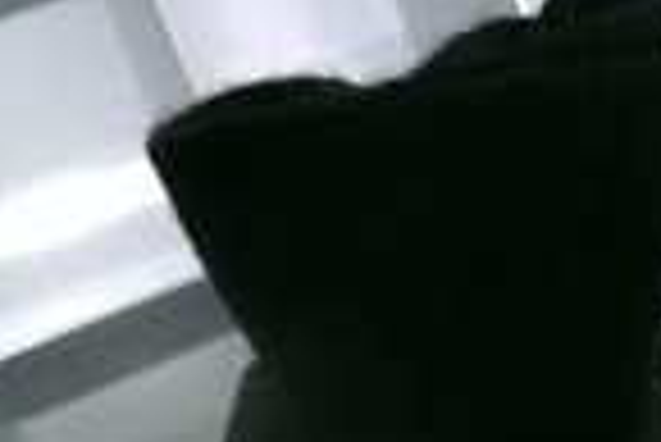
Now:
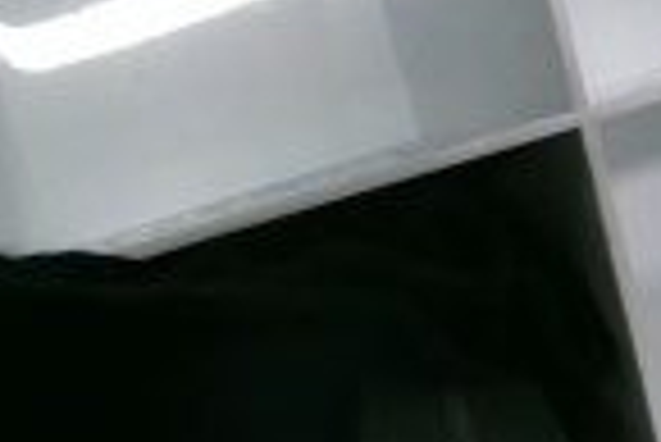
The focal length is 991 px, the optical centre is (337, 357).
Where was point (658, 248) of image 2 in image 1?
hidden
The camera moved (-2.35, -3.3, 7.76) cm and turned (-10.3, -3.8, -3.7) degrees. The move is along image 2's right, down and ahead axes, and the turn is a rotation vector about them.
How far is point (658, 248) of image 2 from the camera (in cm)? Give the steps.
Same point in image 1: hidden, so can't triangulate
Estimated depth ≈ 14.1 cm
